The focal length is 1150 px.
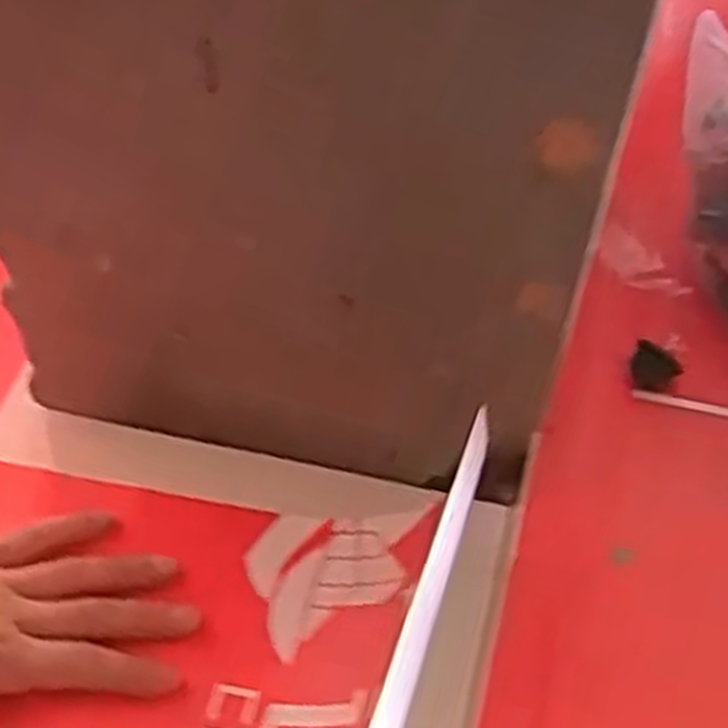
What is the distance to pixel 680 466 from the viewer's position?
0.623 m

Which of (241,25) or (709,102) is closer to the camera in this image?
(241,25)

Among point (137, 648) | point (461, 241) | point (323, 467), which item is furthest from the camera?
point (323, 467)

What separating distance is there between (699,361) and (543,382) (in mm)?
183

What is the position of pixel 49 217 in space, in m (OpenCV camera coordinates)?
(-0.141, -0.064, 0.529)

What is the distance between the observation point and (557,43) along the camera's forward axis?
1.343 ft

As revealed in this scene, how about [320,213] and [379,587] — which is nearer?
[320,213]

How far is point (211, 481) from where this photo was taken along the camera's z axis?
640 mm

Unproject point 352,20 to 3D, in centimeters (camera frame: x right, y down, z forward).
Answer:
(-0.4, -12.0, 42.6)

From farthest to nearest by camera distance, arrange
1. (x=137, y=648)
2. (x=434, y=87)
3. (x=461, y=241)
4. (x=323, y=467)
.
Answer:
(x=323, y=467) → (x=137, y=648) → (x=461, y=241) → (x=434, y=87)

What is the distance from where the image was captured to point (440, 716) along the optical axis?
0.519 meters

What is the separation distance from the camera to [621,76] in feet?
1.354

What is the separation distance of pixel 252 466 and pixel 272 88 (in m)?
0.240

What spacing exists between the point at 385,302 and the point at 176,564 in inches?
6.66

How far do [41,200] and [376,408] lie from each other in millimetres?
182

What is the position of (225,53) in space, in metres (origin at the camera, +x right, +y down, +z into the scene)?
(-0.052, -0.115, 0.448)

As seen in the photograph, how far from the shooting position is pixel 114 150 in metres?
0.494

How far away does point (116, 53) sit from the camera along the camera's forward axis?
18.07 inches

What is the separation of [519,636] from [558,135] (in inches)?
9.74

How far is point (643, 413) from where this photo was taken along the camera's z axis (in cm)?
64.8

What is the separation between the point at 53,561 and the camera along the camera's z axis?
0.552m

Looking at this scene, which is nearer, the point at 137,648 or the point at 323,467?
the point at 137,648

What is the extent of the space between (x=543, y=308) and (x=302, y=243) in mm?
108
